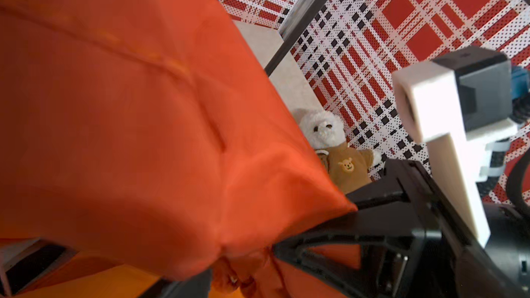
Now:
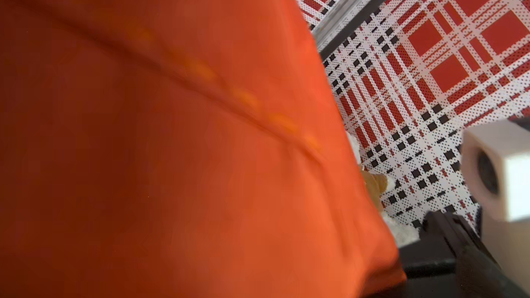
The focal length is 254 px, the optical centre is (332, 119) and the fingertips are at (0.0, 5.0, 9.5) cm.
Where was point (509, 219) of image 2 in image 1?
[424, 140]
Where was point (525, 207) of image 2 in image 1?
[435, 128]
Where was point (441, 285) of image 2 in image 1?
[388, 210]
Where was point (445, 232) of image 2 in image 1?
[397, 172]
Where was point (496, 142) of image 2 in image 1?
[409, 76]
